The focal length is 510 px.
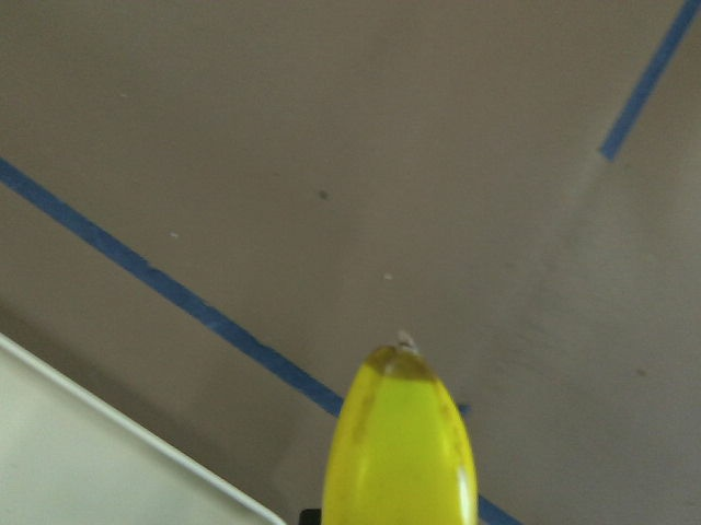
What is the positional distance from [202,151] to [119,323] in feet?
0.333

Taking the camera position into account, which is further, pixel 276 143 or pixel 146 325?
pixel 276 143

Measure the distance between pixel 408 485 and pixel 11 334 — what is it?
22.2 centimetres

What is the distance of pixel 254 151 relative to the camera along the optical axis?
286mm

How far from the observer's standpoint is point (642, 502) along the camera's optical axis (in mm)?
303

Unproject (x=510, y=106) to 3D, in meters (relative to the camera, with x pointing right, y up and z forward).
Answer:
(0.100, 0.100, 0.319)

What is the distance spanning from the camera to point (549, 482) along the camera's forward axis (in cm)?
29.4

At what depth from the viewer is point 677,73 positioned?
346 millimetres

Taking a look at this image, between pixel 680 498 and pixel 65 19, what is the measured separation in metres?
0.452

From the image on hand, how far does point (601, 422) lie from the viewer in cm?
30.5

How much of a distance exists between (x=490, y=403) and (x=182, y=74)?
0.255 metres

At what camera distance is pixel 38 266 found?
0.259 meters

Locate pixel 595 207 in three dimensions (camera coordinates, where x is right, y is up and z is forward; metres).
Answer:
(0.154, 0.037, 0.321)

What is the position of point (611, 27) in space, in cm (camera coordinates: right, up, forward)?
(17.5, 16.0, 34.0)

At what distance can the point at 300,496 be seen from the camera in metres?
0.268

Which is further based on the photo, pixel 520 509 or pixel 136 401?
pixel 520 509

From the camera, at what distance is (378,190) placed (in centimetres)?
29.6

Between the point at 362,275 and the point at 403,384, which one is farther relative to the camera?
the point at 362,275

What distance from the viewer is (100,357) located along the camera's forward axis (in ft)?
0.850

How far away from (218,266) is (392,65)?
159 mm

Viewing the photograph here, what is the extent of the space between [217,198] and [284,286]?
6.0 centimetres

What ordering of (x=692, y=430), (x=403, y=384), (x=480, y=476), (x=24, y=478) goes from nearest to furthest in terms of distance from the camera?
1. (x=403, y=384)
2. (x=24, y=478)
3. (x=480, y=476)
4. (x=692, y=430)

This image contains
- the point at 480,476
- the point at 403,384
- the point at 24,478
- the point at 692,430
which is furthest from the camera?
the point at 692,430
